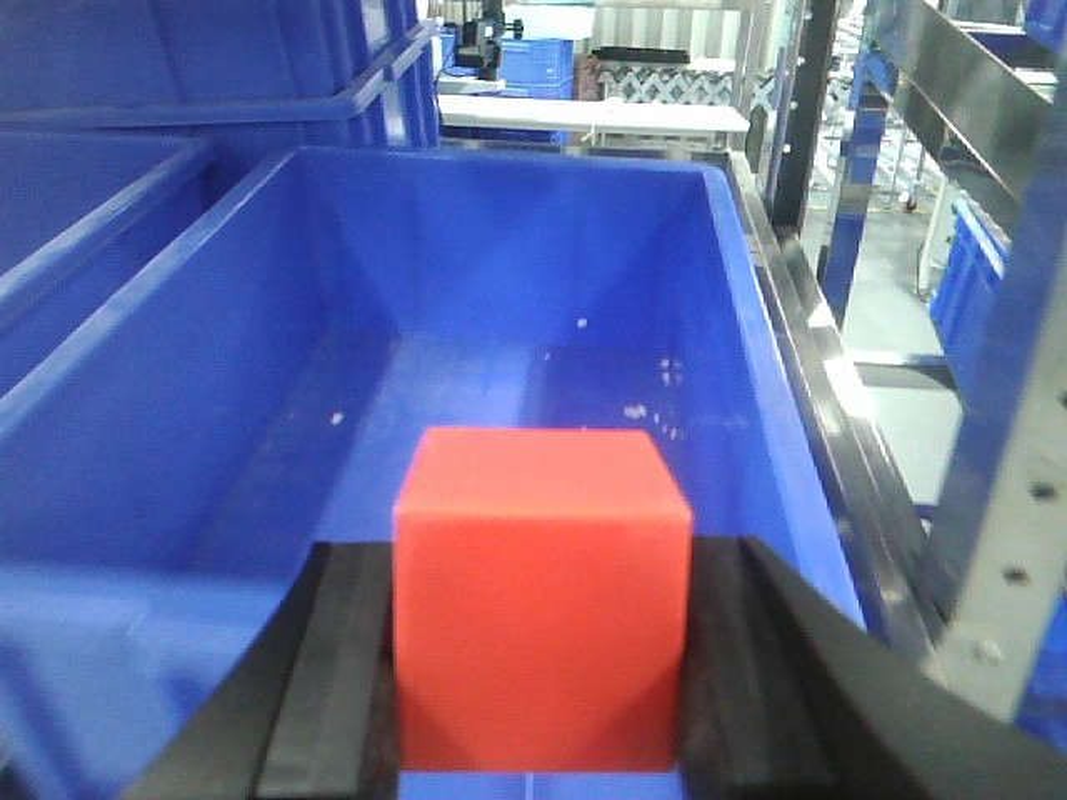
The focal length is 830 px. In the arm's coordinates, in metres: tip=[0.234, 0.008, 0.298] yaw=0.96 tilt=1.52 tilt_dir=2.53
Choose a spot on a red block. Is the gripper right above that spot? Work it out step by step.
Red block: pixel (542, 592)
Spot straight below the gripper: (534, 578)
Error right in the picture ~ 0.001 m
Error up in the picture ~ -0.022 m
Picture right, in the arm's axes = (cos(yaw), sin(yaw)) = (cos(0.96), sin(0.96)) = (0.574, 0.819)
Picture up, in the arm's axes = (-sin(yaw), cos(yaw)) = (-0.819, 0.574)
Move = error right * picture right + error up * picture up = 0.001 * (0.574, 0.819) + (-0.022) * (-0.819, 0.574) = (0.019, -0.012) m
New position = tip + move = (0.234, 0.008) + (0.019, -0.012) = (0.253, -0.004) m
Distance to move = sqrt(0.019**2 + (-0.012)**2) = 0.022 m
Lined up (within 0.02 m)? 0.022 >= 0.02, so no
